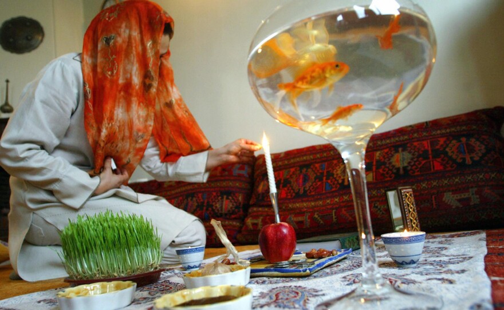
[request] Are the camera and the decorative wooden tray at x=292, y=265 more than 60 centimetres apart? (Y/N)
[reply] Y
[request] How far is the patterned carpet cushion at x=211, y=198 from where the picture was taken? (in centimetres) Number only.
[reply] 259
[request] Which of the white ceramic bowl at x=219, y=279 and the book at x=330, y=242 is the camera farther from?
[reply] book
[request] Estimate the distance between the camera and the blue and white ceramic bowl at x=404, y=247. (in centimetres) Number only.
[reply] 119
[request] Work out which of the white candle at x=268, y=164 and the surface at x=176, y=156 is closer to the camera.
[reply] white candle at x=268, y=164
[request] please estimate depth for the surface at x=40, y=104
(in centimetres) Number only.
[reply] 181
